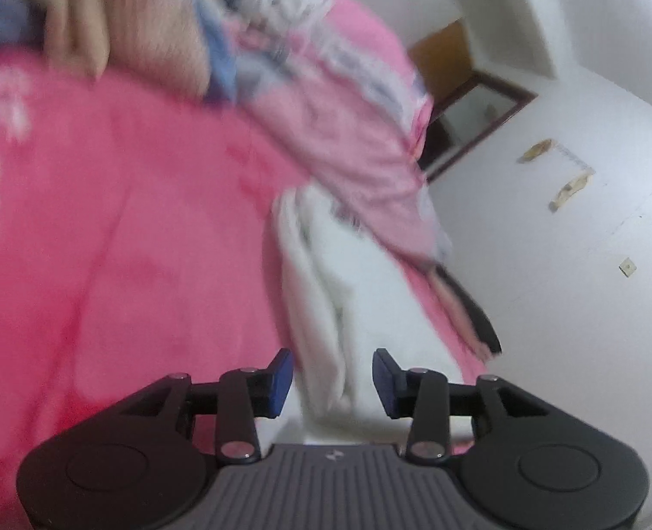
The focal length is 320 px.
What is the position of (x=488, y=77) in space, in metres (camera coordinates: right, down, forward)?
(1.514, -1.803, 2.398)

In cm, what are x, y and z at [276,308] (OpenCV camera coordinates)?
(-3.7, 3.2, 23.6)

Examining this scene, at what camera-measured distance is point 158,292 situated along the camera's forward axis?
15.2 cm

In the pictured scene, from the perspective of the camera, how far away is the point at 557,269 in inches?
57.49

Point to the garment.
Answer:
(331,314)

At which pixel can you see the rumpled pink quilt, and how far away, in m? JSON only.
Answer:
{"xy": [348, 128], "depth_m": 0.716}

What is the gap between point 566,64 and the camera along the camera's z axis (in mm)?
1734

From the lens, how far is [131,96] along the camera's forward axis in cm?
26.9

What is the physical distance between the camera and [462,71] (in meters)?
2.458

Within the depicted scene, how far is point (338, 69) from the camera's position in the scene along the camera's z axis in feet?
2.423

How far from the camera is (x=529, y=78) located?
2.077m

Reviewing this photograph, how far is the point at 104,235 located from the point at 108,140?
103mm

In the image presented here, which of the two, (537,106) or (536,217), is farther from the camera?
(537,106)

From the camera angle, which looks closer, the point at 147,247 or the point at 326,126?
the point at 147,247

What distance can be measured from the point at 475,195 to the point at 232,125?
1.971 metres

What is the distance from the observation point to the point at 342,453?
0.058m

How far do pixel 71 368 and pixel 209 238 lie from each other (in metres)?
0.147

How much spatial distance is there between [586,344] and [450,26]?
2506 mm

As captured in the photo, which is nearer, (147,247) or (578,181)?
(147,247)
